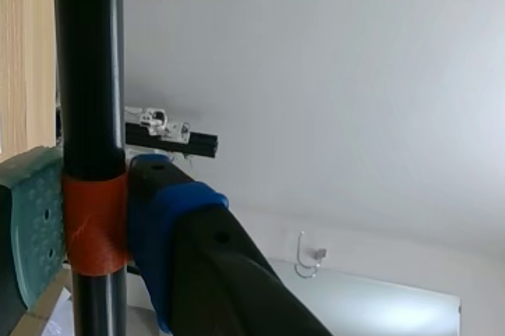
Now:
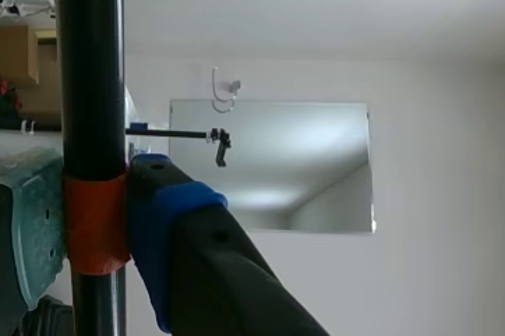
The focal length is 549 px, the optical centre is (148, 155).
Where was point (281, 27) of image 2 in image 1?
[373, 202]
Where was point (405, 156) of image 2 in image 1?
out of view
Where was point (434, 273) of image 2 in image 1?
out of view
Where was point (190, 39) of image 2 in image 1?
[281, 200]
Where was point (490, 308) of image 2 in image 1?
out of view
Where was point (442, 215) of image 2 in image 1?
out of view
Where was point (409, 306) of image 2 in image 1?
out of view
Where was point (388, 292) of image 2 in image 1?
out of view
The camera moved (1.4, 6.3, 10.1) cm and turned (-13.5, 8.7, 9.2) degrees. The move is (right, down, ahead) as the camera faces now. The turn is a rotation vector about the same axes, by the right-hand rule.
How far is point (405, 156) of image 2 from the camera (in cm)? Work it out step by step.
In image 1: out of view, so can't triangulate
Depth ≈ 247.4 cm
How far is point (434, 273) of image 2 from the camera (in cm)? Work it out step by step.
In image 1: out of view, so can't triangulate
Depth ≈ 238.0 cm
